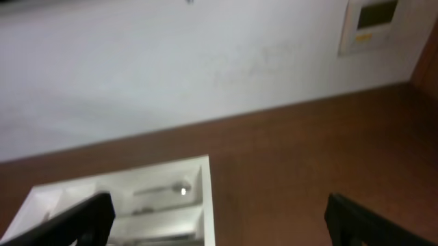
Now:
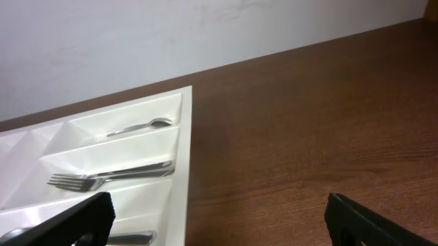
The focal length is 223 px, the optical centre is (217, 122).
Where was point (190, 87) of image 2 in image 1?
[207, 157]
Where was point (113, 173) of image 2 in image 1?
[146, 240]
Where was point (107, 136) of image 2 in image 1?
[134, 195]
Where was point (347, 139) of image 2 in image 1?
hidden
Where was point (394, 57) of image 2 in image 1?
[378, 130]
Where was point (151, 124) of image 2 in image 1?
[172, 187]
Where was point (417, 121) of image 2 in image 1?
[389, 211]
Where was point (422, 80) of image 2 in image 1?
[397, 163]
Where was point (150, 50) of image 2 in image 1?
[165, 104]
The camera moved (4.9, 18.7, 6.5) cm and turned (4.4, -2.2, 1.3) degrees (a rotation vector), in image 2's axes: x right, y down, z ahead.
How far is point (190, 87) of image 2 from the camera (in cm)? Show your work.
Match in image 1: (207, 157)
Lens distortion: small
With the camera's turn undone = (207, 157) rotated by (-4.4, 2.2, -1.3) degrees = (216, 175)
Disparity in y = 175 - 87 = 88 px
Pixels from centre = 175 - 122 = 53 px
Depth = (focal length · move down - pixels from centre · move ahead) / disparity = (223 · 18.7 - 53 · 6.5) / 88 = (4170.1 - 344.5) / 88 = 3825.6 / 88 = 43.5 cm
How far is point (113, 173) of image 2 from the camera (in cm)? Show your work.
Match in image 1: (146, 240)
Lens distortion: small
With the camera's turn undone = (146, 240) rotated by (-4.4, 2.2, -1.3) degrees = (155, 263)
Disparity in y = 263 - 173 = 90 px
Pixels from centre = 263 - 122 = 141 px
Depth = (focal length · move down - pixels from centre · move ahead) / disparity = (223 · 18.7 - 141 · 6.5) / 90 = (4170.1 - 916.5) / 90 = 3253.6 / 90 = 36.2 cm
